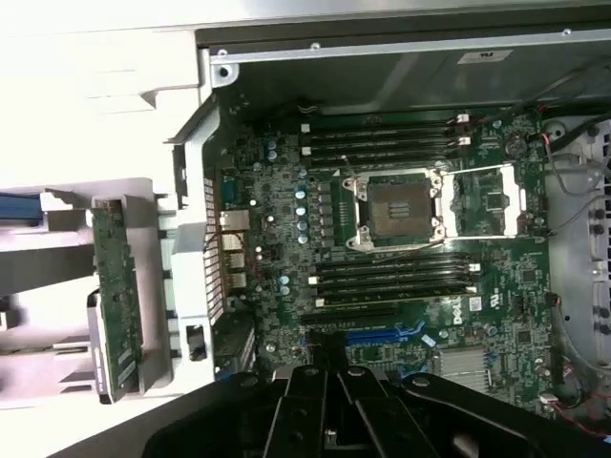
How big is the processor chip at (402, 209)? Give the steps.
True size ≈ 5.7 cm
Edges: (370, 211), (431, 208)
Apparent size = √((431 − 370)² + (211 − 208)²) = 61 px
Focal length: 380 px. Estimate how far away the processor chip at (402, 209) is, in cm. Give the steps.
Distance from the camera = focal length × true size / apparent size = 380 × 5.7 / 61 = 35.5 cm
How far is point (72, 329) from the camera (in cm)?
36.1
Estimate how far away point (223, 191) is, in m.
0.338
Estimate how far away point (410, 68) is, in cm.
25.2
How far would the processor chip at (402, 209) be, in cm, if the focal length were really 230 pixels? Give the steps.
Distance from the camera = focal length × true size / apparent size = 230 × 5.7 / 61 = 21.5 cm
